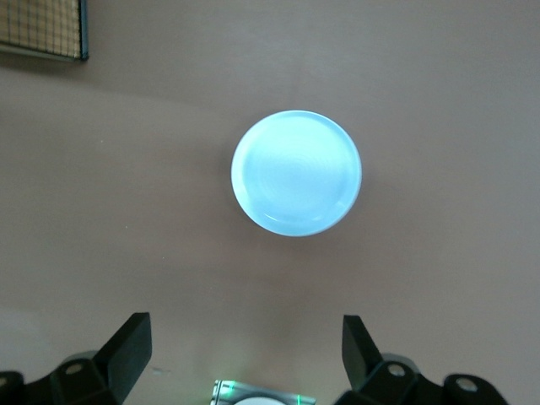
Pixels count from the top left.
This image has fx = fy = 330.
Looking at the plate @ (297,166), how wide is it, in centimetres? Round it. 19 cm
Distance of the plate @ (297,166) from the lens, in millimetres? 482 mm from the camera.
